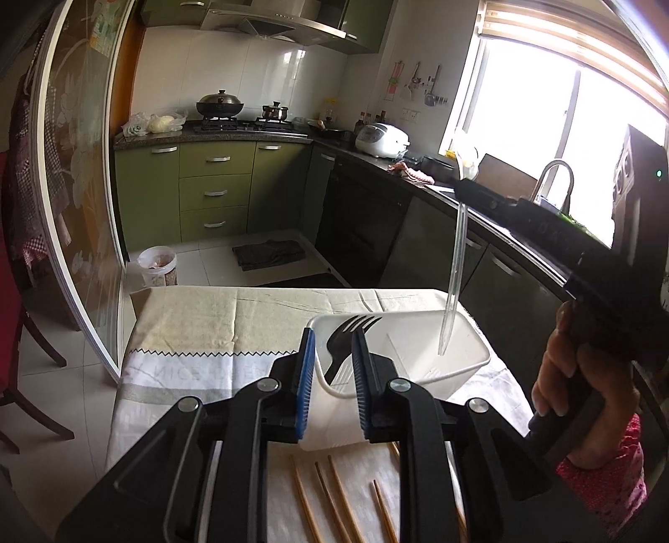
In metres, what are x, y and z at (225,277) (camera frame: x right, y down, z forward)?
(-0.655, 0.019, 1.481)

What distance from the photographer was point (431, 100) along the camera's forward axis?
1.352 m

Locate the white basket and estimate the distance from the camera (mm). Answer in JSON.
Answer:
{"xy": [473, 368], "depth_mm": 159}

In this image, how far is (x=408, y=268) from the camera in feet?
3.786

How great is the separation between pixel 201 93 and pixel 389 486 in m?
2.176

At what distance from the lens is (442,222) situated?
3.129 ft

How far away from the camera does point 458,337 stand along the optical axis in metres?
0.207

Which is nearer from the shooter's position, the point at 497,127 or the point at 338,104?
the point at 497,127

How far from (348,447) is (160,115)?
2.089 meters

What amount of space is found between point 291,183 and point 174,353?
159.5 cm

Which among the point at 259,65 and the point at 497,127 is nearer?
the point at 497,127

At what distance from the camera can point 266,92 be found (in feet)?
5.314

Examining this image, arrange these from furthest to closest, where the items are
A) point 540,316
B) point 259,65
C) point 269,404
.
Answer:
point 259,65 > point 540,316 > point 269,404

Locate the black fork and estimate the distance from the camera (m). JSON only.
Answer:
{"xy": [343, 343], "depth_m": 0.180}

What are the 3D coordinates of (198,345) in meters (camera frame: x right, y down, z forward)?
(-0.177, 0.094, 0.299)

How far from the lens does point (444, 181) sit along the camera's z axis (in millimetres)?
1347

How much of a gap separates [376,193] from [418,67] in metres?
1.157

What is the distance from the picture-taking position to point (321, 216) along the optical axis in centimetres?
166.6

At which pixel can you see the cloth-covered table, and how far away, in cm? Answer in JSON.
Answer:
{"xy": [196, 326], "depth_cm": 32.1}

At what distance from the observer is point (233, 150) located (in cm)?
133.0
